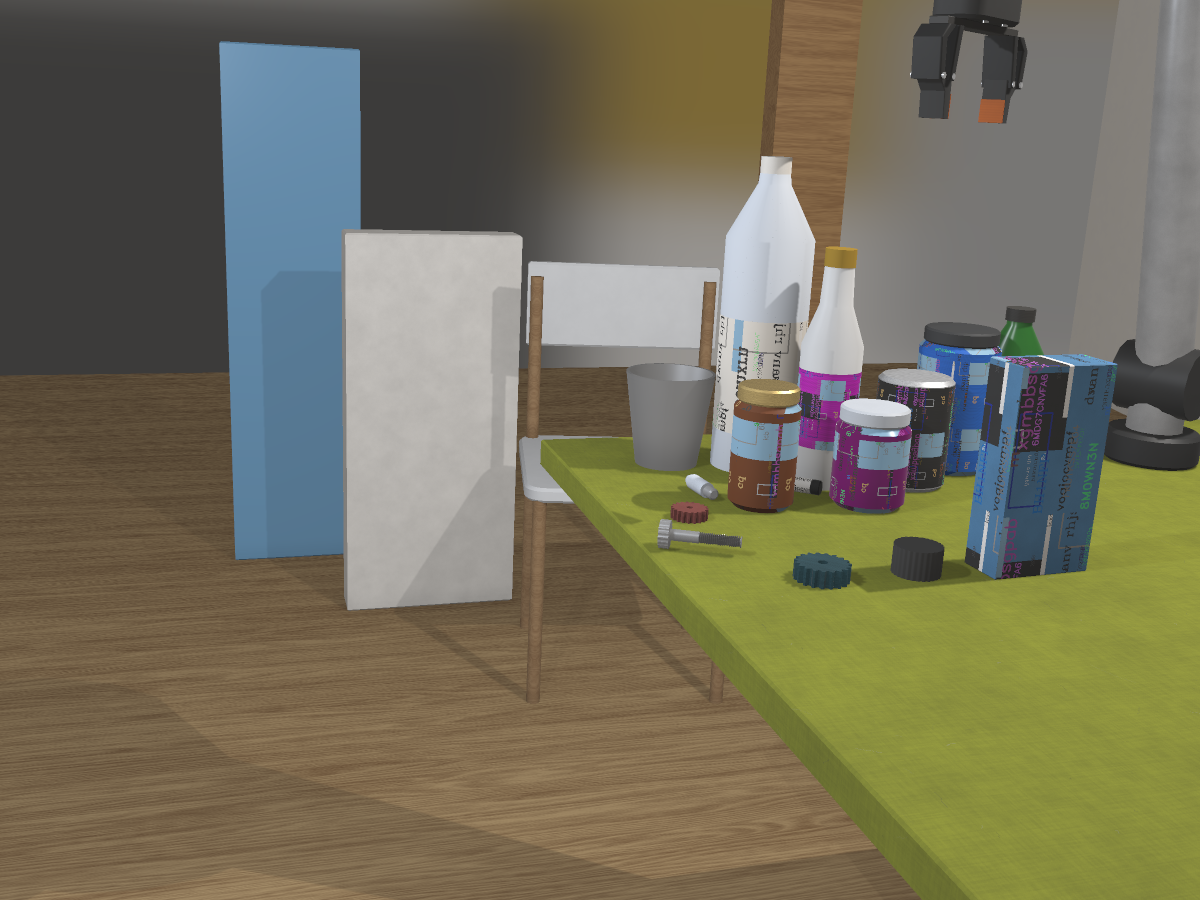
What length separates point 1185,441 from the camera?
136.2cm

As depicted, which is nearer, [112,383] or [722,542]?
[722,542]

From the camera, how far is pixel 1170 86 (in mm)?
1257

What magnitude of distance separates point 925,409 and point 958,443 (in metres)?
0.10

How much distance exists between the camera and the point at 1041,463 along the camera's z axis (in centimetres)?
100.2

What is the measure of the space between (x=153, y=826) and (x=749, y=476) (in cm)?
142.6

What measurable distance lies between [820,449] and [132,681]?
73.71 inches

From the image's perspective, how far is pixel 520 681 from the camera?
8.833 ft

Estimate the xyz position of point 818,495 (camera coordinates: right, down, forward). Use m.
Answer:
(0.210, 0.044, 1.222)

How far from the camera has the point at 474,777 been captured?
230.2cm

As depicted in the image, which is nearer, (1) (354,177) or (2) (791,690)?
(2) (791,690)

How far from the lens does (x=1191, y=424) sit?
159.3 centimetres

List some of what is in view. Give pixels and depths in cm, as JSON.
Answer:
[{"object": "gear", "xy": [689, 512], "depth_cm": 111.9}]

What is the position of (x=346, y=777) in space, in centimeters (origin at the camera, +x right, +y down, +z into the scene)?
(-45.5, 58.7, 228.2)

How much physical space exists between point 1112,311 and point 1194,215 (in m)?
4.64

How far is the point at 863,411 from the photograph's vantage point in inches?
45.34

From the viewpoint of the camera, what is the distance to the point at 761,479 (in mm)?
1145

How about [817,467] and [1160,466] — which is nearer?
[817,467]
